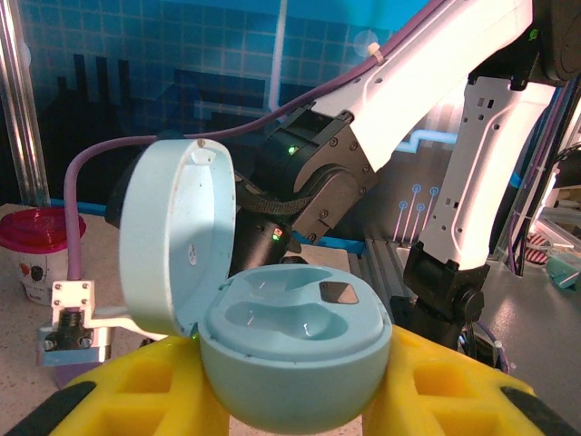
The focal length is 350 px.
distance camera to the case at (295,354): 0.063 m
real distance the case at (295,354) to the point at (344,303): 0.020 m
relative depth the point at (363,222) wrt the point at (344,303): 0.672 m
